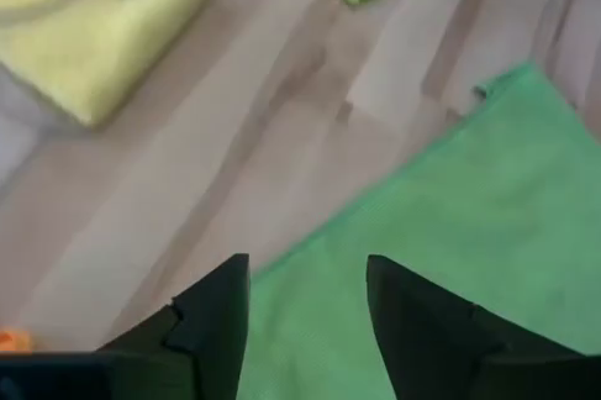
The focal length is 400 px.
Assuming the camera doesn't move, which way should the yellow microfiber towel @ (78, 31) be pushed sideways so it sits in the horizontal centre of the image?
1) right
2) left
1
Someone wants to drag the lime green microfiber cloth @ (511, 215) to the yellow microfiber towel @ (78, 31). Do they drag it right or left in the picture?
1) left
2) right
1
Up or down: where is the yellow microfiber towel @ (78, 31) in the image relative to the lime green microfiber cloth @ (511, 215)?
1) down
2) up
2
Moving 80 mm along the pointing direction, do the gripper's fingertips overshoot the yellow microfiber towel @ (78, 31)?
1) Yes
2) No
2
